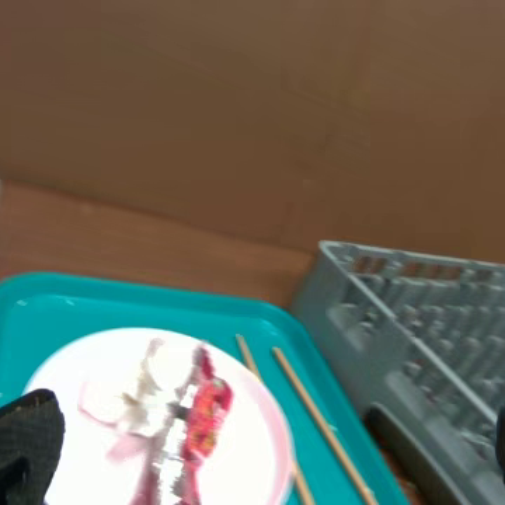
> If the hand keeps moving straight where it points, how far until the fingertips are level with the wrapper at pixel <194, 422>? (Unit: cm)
15.1 cm
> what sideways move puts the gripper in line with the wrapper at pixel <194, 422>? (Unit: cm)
left: 5.8 cm
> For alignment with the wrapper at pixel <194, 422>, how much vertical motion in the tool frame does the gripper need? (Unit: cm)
down: 16.2 cm
